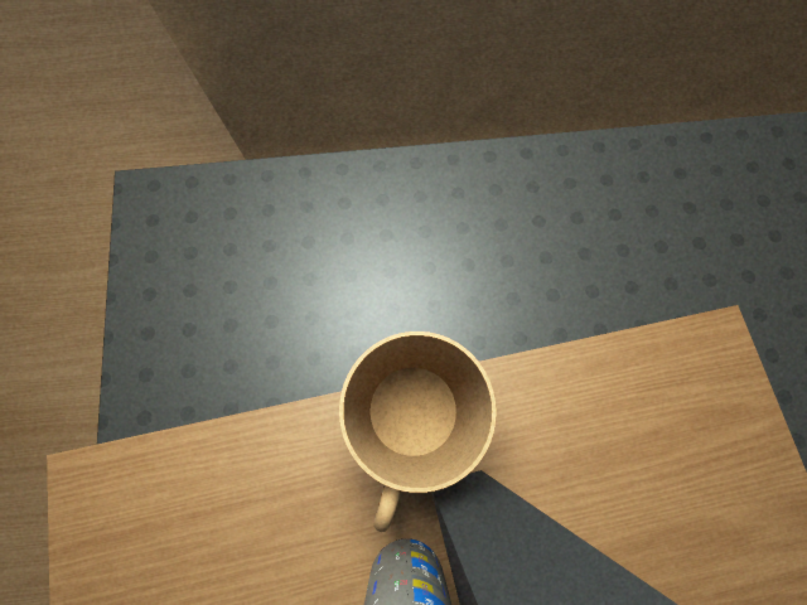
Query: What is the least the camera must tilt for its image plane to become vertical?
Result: 76 deg
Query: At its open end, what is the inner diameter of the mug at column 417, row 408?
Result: 8 cm
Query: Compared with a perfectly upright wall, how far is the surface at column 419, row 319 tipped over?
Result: 90 deg
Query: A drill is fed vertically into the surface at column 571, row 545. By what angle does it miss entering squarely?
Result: 90 deg
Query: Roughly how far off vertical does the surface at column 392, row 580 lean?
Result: 0 deg
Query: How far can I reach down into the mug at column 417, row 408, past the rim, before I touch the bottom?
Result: 11 cm
